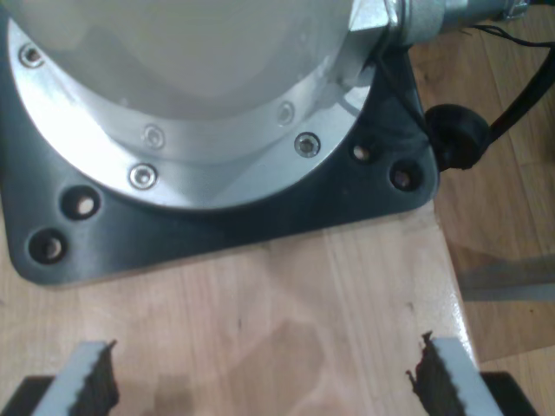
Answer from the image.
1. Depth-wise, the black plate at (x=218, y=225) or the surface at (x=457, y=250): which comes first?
the black plate at (x=218, y=225)
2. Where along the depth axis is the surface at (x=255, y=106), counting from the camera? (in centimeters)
13.4 cm
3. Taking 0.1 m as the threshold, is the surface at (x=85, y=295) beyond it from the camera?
yes
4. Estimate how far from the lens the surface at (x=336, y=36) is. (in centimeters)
13.3 cm
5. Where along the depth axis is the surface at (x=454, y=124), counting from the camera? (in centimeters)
18.5 cm
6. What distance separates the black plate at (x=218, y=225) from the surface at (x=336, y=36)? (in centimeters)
7.5 cm
